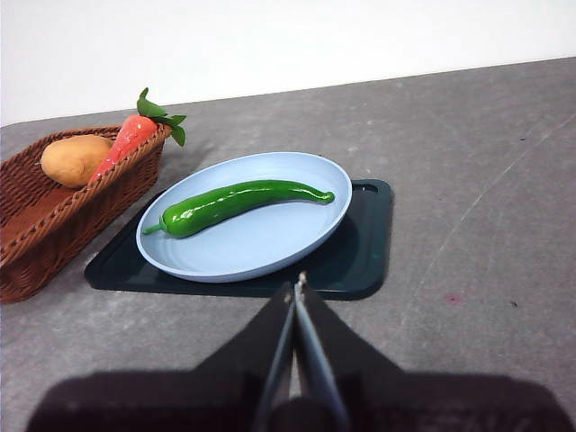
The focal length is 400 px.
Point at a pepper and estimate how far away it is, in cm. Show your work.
Pixel: (235, 201)
Edges: (159, 222), (312, 186)
Apparent size = √((312 − 159)² + (222 − 186)²) = 157 px
Physical size ≈ 14.4 cm
Depth = focal length × physical size ÷ apparent size = 400 × 14.4 ÷ 157 = 36.7 cm
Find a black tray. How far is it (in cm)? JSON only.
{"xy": [360, 256], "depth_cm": 32.0}
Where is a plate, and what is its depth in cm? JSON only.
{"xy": [261, 247], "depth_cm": 35.0}
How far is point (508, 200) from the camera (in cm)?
35.2
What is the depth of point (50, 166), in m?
0.471
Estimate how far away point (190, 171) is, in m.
0.527
